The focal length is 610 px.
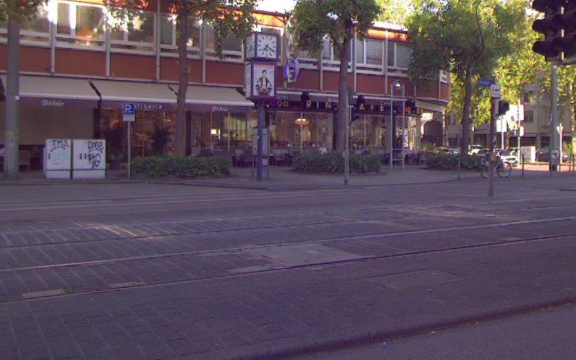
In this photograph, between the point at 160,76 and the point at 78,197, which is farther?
the point at 160,76

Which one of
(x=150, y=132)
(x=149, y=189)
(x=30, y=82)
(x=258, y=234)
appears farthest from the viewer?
(x=150, y=132)

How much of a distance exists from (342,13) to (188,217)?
18.4 m

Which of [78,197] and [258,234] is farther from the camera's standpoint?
[78,197]

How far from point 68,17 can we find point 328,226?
70.2 ft

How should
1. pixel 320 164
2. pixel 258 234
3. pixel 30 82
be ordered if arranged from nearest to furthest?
pixel 258 234 < pixel 30 82 < pixel 320 164

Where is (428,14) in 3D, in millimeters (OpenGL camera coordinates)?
(7960, 8978, -33404)

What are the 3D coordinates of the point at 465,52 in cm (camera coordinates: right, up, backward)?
(993, 685, -3290)

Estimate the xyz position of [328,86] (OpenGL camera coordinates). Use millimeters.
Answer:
(2280, 4948, -33330)

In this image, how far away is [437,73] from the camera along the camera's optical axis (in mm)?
37731

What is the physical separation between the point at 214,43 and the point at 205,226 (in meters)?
17.8

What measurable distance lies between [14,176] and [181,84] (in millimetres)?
7143

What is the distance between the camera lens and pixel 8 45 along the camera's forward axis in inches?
864

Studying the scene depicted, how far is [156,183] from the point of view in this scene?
21.2 metres

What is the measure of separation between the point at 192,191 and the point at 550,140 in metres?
26.7

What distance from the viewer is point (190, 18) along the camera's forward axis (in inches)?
1159

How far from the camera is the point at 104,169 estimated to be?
2544cm

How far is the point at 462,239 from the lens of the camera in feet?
27.6

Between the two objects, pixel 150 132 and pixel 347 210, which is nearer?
pixel 347 210

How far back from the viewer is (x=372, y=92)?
35.0 m

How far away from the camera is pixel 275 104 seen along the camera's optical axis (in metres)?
33.7

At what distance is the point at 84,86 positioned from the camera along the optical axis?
2597cm

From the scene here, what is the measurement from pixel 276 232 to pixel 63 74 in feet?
68.1
